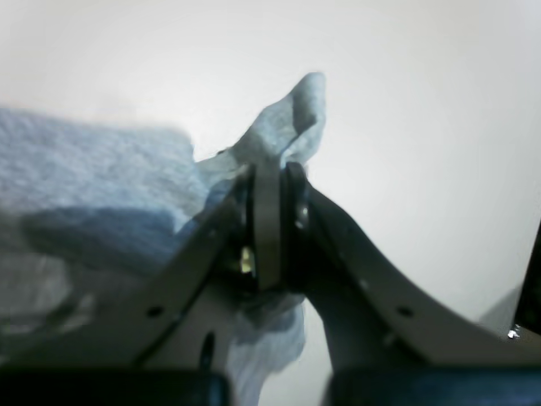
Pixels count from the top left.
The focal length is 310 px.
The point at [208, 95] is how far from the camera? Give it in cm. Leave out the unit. 21.0
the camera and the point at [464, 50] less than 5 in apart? Nope
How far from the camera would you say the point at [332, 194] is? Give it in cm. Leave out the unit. 24.7
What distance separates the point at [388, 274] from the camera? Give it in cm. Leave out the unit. 6.6
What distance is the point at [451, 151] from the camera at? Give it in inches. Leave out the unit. 11.3
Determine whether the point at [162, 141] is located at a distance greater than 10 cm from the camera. Yep
